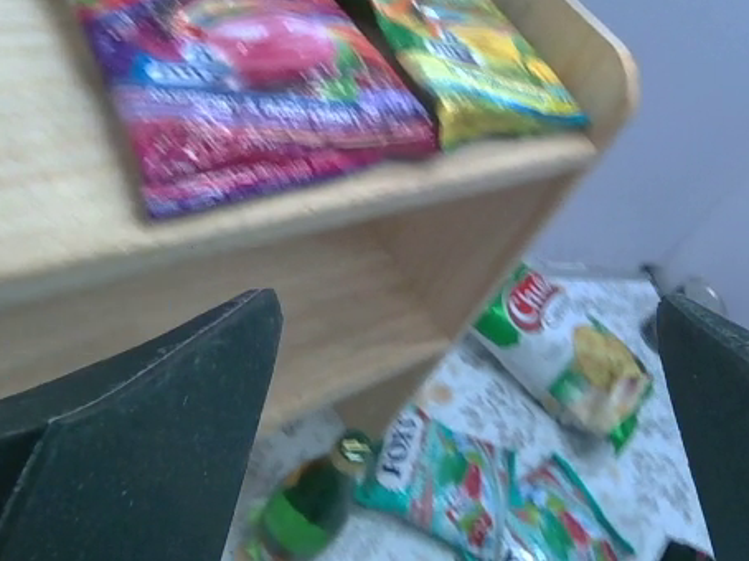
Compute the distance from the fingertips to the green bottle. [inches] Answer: Approximately 16.5 inches.
